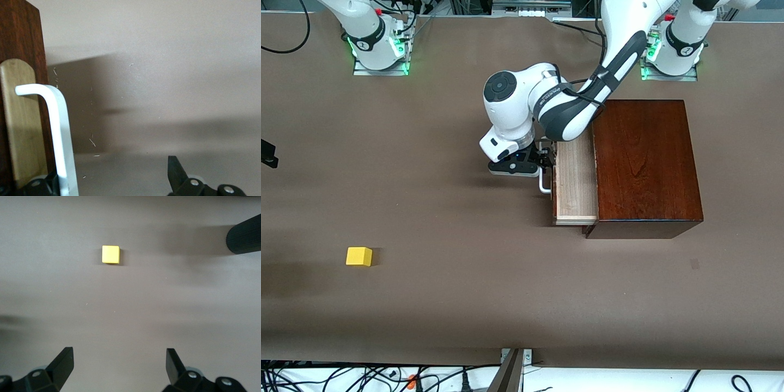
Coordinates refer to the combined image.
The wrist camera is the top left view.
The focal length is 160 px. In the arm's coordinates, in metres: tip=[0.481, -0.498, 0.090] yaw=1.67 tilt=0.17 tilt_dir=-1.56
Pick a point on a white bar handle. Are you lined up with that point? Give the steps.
White bar handle: at (61, 135)
Where the gripper would land: (135, 133)
Error right in the picture ~ -0.031 m
Error up in the picture ~ 0.040 m
Picture right, in the arm's axes = (cos(yaw), sin(yaw)) = (cos(1.67), sin(1.67)) = (-0.099, 0.995)
Picture up, in the arm's axes = (-sin(yaw), cos(yaw)) = (-0.995, -0.099)
Move = error right * picture right + error up * picture up = -0.031 * (-0.099, 0.995) + 0.040 * (-0.995, -0.099) = (-0.037, -0.035) m
Goal = tip + move = (0.481, -0.498) + (-0.037, -0.035) = (0.444, -0.533) m
Distance to move = sqrt((-0.037)**2 + (-0.035)**2) = 0.051 m
Lined up (within 0.02 m)? 0.051 >= 0.02, so no
